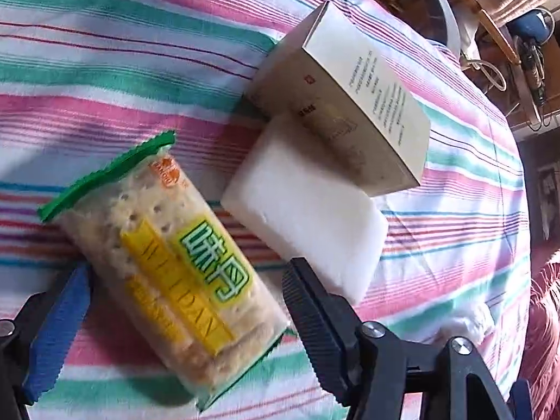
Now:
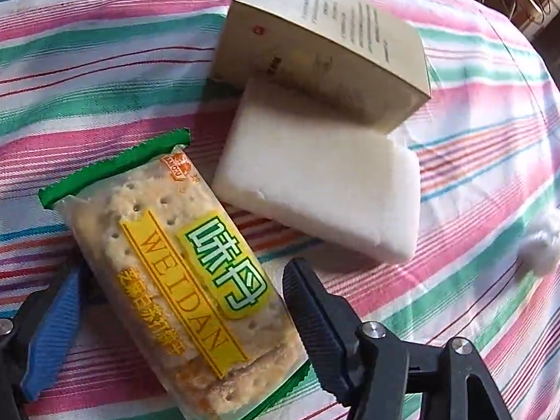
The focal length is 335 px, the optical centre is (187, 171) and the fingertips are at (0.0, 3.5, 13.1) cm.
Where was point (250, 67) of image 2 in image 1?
[286, 103]
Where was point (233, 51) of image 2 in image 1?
[280, 86]
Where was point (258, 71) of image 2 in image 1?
[292, 109]
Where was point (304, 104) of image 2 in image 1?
[320, 151]
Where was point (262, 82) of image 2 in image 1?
[290, 119]
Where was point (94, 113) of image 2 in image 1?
[137, 95]
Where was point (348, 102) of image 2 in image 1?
[351, 160]
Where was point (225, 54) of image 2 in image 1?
[271, 85]
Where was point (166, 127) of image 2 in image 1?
[196, 128]
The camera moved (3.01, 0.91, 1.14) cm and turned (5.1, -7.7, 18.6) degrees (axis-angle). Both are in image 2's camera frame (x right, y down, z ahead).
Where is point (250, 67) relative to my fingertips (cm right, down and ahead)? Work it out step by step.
In image 1: (286, 103)
Lens distortion: small
Corrected for the turn = (286, 103) rotated by (-5.1, 7.7, -18.6) degrees = (311, 95)
Shift in x = 311 − 250 = 61 px
Pixels from centre = 311 − 187 = 124 px
Depth = (focal length × move right − pixels from centre × move ahead) / shift = (335 × 3.01 − 124 × 1.14) / 61 = (1008.35 − 141.36) / 61 = 866.99 / 61 = 14.2 cm
Right of the camera ≈ 2.8 cm
Down from the camera ≈ -4.6 cm
Offset = (right, down, depth) − fingertips = (2.8, -4.6, 14.2) − (0.0, 3.5, 13.1) = (2.8, -8.1, 1.1) cm
Would closing now pinch that exact spot? no
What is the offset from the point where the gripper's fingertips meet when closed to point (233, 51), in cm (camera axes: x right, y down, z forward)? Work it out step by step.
In image 1: (280, 86)
Lens distortion: small
Corrected for the turn = (280, 86) rotated by (-5.1, 7.7, -18.6) degrees = (299, 81)
Shift in x = 299 − 233 = 66 px
Pixels from centre = 299 − 187 = 112 px
Depth = (focal length × move right − pixels from centre × move ahead) / shift = (335 × 3.01 − 112 × 1.14) / 66 = (1008.35 − 127.68) / 66 = 880.67 / 66 = 13.3 cm
Right of the camera ≈ 2.0 cm
Down from the camera ≈ -5.1 cm
Offset = (right, down, depth) − fingertips = (2.0, -5.1, 13.3) − (0.0, 3.5, 13.1) = (2.0, -8.6, 0.2) cm
Would closing now pinch that exact spot? no
